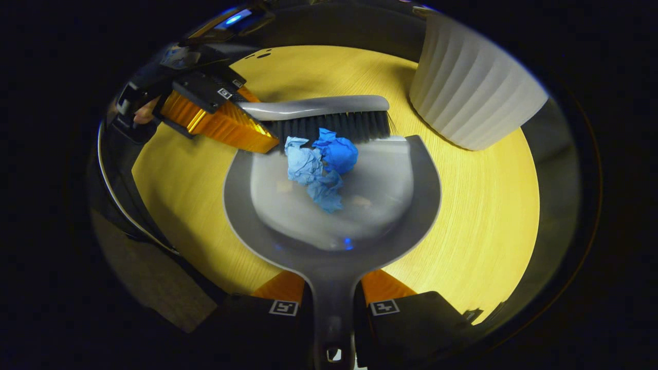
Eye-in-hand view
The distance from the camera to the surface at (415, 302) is 2.3 inches.
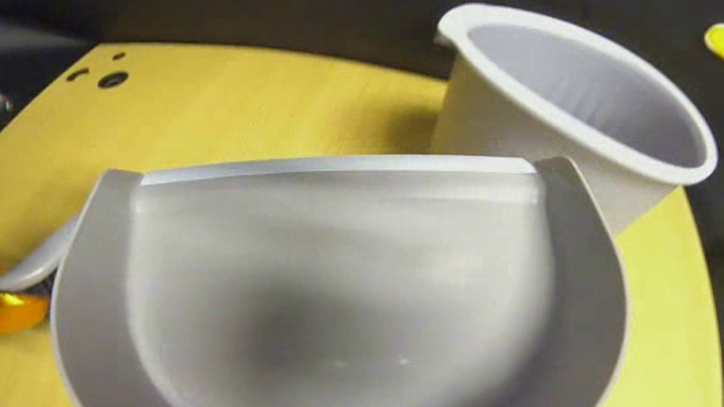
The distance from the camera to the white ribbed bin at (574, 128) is 8.7 inches.
